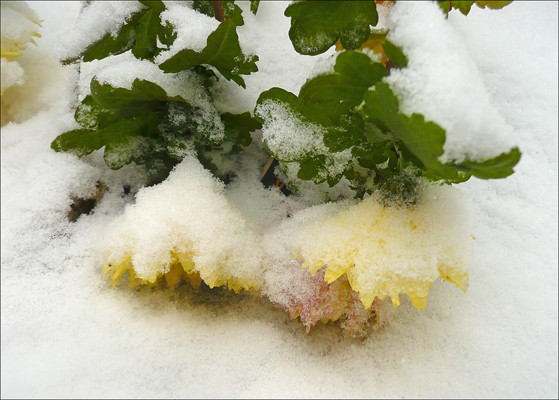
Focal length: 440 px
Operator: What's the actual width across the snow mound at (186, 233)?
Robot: 5.6cm.
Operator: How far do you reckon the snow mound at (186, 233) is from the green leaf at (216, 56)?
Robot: 6.9cm.
